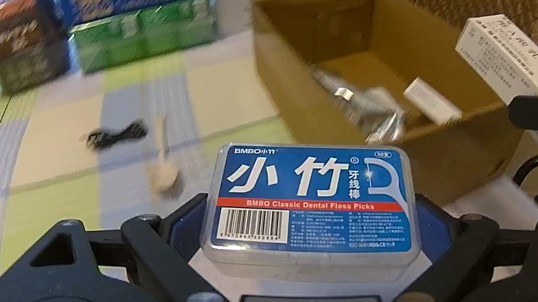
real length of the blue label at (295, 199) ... 7.4 centimetres
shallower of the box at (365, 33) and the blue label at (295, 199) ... the blue label
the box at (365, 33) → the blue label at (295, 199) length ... 51.2 centimetres
